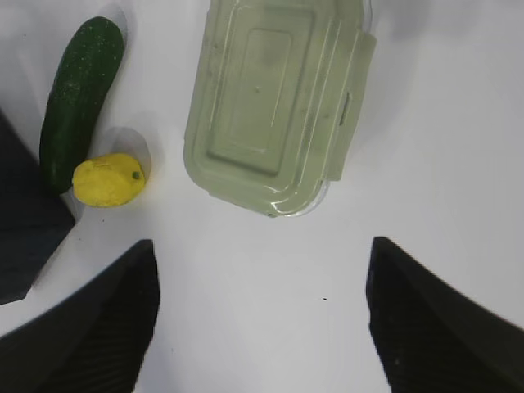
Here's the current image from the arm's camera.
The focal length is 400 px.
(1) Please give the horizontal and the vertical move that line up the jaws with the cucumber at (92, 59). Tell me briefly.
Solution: The move is 137mm to the left and 25mm up.
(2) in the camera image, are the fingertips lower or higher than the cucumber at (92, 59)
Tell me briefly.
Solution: In the camera image, the fingertips appear lower than the cucumber at (92, 59).
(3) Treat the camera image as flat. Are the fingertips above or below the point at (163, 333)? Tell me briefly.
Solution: The fingertips appear above the point at (163, 333) in the camera image.
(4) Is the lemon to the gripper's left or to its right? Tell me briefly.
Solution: For the lemon, it's left.
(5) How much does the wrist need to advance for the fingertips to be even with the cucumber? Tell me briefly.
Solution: That'd be 259mm.
